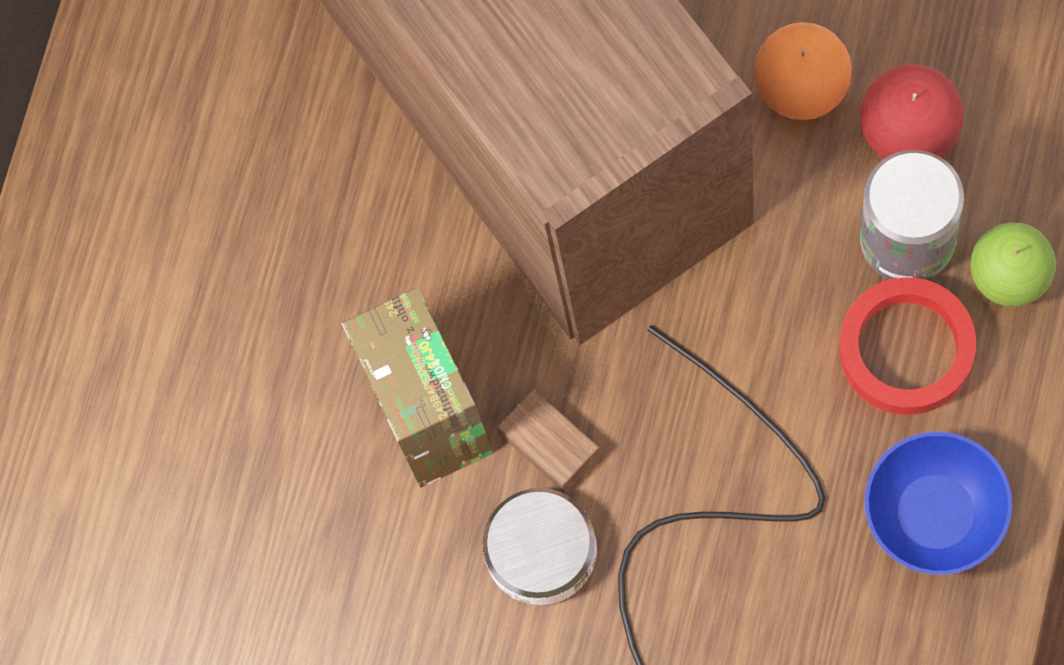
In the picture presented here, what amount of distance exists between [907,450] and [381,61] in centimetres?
50.0

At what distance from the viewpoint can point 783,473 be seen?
2.339 metres

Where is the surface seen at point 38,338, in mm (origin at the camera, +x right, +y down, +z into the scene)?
(-389, 5, 2413)

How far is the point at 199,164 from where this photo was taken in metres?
2.443

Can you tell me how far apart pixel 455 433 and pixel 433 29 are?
1.017 ft

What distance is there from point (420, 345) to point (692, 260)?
0.261 meters

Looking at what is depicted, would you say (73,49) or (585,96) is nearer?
(585,96)

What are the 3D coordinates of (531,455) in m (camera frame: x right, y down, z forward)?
(0.000, 0.094, 2.330)

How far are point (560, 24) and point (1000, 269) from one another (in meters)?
0.413

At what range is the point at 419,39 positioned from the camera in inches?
84.33

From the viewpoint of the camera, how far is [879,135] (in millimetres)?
2348

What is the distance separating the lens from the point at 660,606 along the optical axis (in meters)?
2.318

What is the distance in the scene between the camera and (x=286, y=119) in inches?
96.37

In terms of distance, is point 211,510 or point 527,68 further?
point 211,510

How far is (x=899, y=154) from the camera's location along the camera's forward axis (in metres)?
2.287

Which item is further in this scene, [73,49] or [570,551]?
[73,49]

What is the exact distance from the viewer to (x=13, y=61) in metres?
2.408
